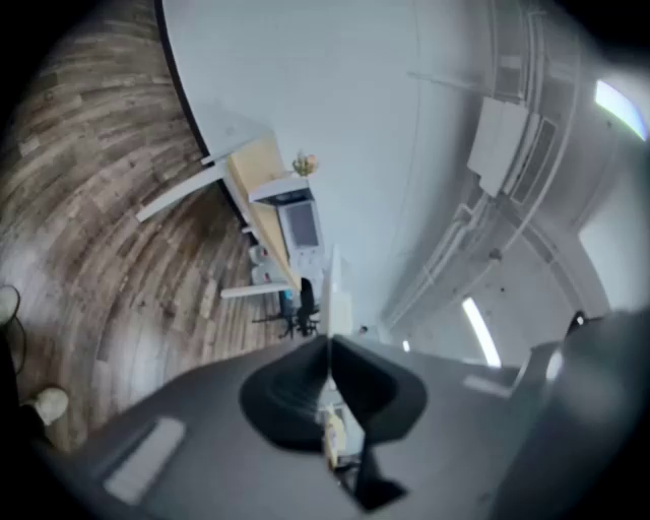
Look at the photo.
**Along the viewing direction, how far away is the spot at column 382, row 251 in m? Answer in a sentence.**
The range from the camera to the spot at column 382, row 251 is 2.56 metres.

**For this image, determine the depth of the spot at column 408, row 270. [m] Answer in a sentence.**
The range from the camera to the spot at column 408, row 270 is 3.24 metres.

**Is the distance from the camera to the spot at column 240, row 275 smaller than the distance from the camera to the spot at column 426, row 312? True or false?**
True.

**Ranking the spot at column 459, row 233 and the spot at column 219, row 289 by distance from the camera, which comes out farther? Answer in a sentence.**
Looking at the spot at column 459, row 233 and the spot at column 219, row 289, the one further back is the spot at column 459, row 233.

**Distance of the spot at column 334, row 215 from the lens in m? Answer in a sentence.**
Measured from the camera, the spot at column 334, row 215 is 1.86 metres away.

**Distance, the spot at column 334, row 215 to the spot at column 459, row 233 in m? Answer in a sentence.**
The straight-line distance between the spot at column 334, row 215 and the spot at column 459, row 233 is 1.66 metres.

